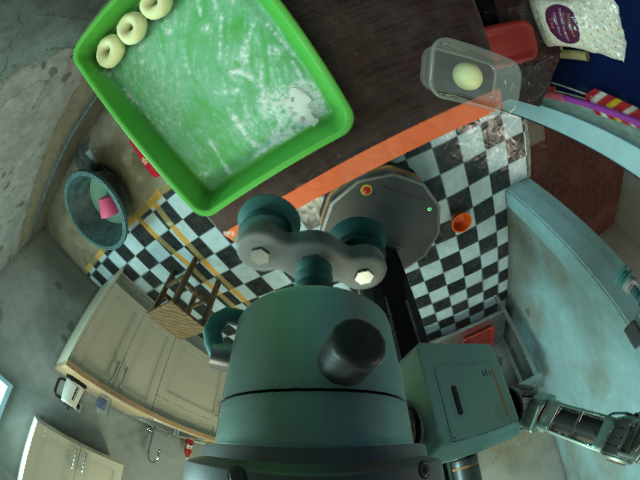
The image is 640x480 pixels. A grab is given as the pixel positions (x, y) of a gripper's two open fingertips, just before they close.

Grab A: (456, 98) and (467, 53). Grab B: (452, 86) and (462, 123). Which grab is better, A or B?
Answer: A

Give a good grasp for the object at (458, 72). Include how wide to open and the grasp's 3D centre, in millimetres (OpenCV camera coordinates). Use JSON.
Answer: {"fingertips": [[462, 56], [462, 95]], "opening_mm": 65, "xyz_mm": [220, -253, 296]}

